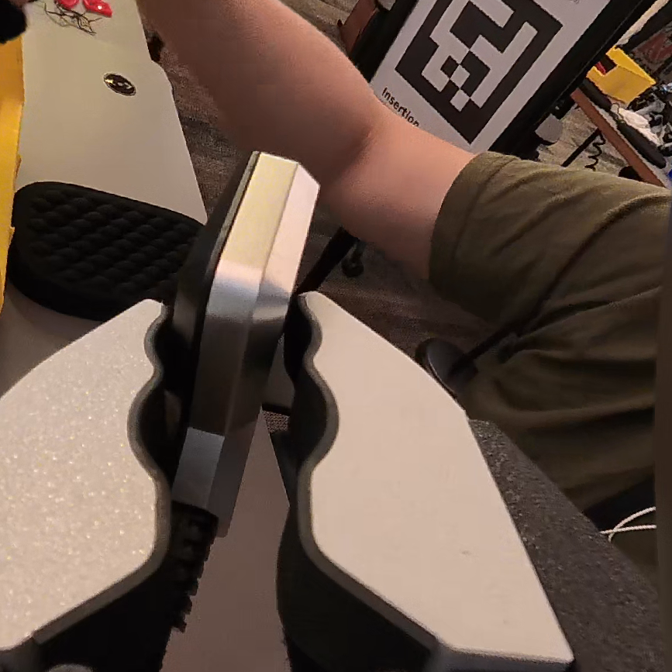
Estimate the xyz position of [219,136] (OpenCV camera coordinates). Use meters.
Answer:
(-0.411, -0.677, 2.118)

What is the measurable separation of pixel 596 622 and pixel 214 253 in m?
0.07

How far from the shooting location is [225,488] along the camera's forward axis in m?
0.12

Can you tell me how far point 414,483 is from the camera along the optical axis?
0.09 meters

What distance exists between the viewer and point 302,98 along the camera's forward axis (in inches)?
16.90

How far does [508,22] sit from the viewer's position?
0.74 meters

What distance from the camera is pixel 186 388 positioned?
0.346 feet

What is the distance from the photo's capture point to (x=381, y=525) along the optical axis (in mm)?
78

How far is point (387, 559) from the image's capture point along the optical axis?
74 millimetres

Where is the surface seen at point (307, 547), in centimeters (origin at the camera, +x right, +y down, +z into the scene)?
(-0.4, 2.5, 7.3)

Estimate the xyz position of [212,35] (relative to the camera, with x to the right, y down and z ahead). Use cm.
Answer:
(-7.8, -18.3, 37.8)

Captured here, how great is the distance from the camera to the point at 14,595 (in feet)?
0.20

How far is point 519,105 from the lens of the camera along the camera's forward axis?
747 mm

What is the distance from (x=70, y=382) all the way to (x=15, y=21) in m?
0.28
